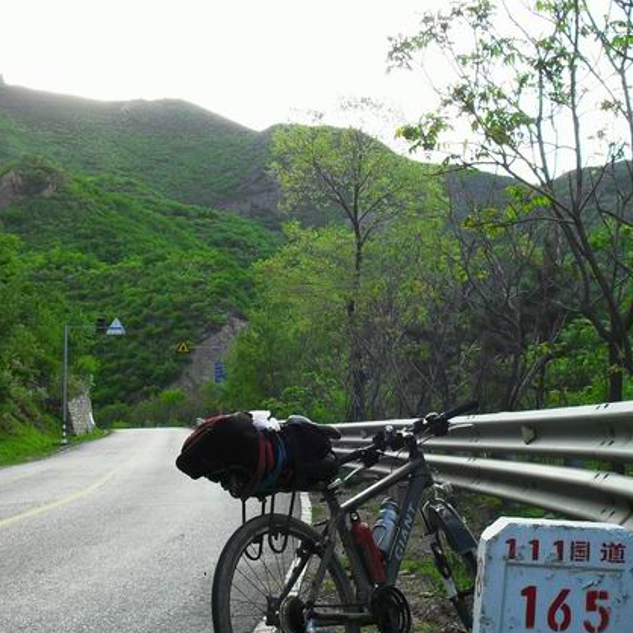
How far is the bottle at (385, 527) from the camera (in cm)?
427.2
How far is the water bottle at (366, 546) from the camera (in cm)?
414.9
